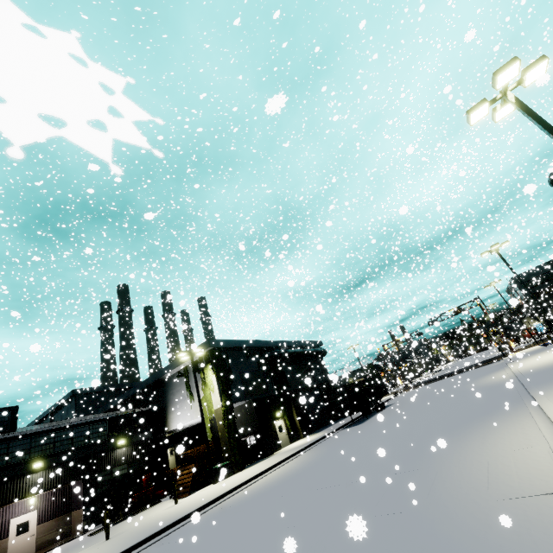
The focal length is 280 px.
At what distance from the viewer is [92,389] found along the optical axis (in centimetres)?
4259

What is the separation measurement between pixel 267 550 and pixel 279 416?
74.7 ft

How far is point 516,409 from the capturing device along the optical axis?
1173cm

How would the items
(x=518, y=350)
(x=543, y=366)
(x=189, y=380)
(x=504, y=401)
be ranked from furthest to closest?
1. (x=518, y=350)
2. (x=189, y=380)
3. (x=543, y=366)
4. (x=504, y=401)

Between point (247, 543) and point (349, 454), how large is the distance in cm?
860

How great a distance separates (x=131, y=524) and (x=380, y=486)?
685 inches

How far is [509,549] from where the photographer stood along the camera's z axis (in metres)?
4.25

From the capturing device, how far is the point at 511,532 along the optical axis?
4594 mm

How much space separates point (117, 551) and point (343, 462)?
10202 mm

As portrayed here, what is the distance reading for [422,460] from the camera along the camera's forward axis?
31.7 feet

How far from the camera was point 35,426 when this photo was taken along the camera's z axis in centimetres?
2633

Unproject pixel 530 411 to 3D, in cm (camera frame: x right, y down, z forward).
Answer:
(962, 511, 1045)

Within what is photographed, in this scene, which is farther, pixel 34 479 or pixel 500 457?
pixel 34 479

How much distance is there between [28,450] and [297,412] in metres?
23.1

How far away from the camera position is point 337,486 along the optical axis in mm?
10375

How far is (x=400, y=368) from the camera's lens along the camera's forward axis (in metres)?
56.0

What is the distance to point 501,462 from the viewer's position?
7301 mm

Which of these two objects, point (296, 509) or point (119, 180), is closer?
point (119, 180)

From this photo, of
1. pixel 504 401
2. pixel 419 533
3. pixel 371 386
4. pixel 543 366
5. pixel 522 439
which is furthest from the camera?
pixel 371 386

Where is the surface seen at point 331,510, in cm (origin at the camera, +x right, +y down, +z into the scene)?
(164, 701, 829)

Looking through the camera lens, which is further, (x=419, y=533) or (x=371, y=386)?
(x=371, y=386)

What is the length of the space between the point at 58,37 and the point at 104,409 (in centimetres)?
4329

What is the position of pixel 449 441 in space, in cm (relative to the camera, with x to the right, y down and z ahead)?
(671, 641, 1070)
